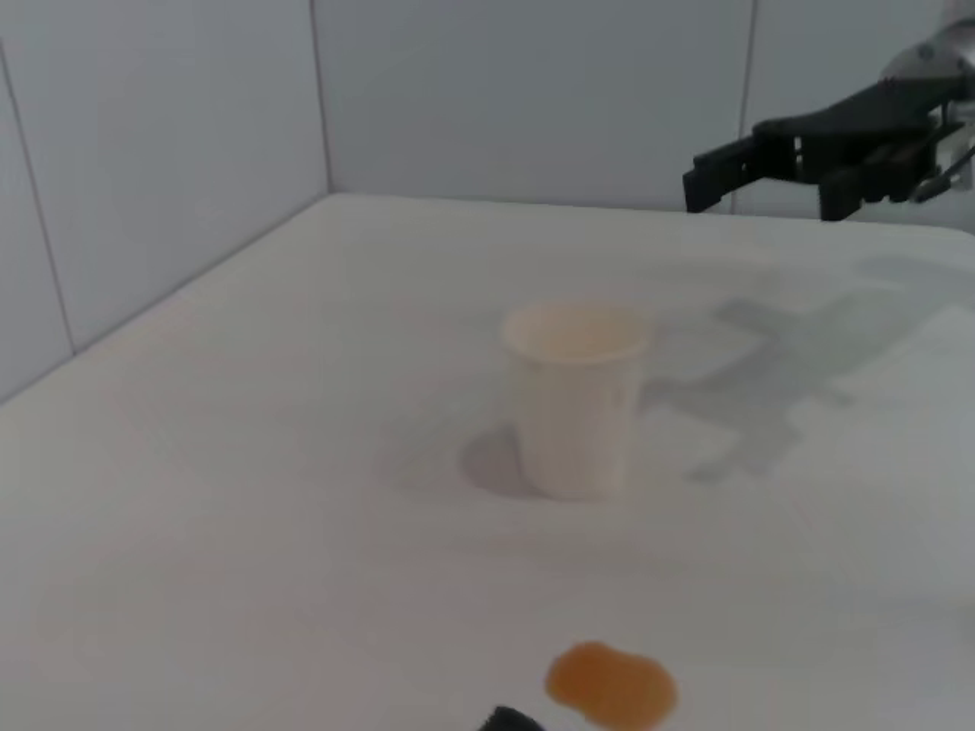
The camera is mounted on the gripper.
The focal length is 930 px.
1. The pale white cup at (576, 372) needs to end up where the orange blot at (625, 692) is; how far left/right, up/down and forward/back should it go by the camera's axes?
1.1 centimetres to the right, 11.7 centimetres down and 6.4 centimetres back.
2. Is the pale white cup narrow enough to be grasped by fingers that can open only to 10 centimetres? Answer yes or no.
Yes.
